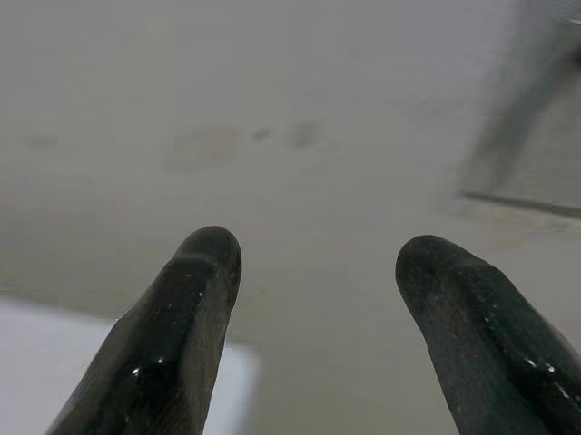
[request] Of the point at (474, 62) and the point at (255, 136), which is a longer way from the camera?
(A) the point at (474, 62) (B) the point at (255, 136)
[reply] B
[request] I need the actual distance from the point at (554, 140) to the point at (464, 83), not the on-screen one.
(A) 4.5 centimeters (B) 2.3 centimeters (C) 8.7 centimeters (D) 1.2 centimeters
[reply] C
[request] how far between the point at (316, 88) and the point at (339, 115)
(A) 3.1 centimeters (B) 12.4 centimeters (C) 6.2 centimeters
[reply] A
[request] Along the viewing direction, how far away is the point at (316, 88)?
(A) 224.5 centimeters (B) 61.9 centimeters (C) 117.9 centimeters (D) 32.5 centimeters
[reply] D
